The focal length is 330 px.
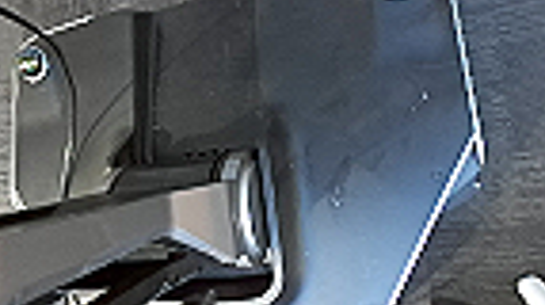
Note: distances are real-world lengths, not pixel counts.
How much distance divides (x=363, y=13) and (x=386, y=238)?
259 millimetres

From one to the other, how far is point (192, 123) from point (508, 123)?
524mm

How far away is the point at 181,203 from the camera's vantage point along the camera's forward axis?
244 millimetres

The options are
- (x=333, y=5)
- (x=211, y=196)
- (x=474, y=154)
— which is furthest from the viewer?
(x=333, y=5)

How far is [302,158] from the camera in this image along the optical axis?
394 mm

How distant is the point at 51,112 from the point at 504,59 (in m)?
0.748

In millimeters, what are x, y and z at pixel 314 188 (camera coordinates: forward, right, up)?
(385, 48, -42)

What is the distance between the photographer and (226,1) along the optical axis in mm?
497

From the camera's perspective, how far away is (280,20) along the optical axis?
16.66 inches

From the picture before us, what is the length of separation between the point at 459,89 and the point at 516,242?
36.7 cm

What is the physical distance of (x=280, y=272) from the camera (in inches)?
14.73

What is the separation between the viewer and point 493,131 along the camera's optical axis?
0.572 m

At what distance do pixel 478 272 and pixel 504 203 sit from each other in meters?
0.126

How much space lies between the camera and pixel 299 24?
0.415 m

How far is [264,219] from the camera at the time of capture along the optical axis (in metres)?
0.368

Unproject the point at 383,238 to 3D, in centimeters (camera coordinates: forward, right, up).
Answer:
(36.0, 11.9, -9.3)

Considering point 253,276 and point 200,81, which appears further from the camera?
point 200,81

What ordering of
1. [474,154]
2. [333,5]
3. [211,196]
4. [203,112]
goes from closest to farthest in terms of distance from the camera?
[211,196] < [474,154] < [333,5] < [203,112]

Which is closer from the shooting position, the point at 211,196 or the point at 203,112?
the point at 211,196

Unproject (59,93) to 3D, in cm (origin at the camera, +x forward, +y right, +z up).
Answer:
(51.0, -33.1, 9.1)

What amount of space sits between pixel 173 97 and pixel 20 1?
701mm

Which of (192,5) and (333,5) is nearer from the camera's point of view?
(333,5)

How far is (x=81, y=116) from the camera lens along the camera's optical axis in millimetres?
496
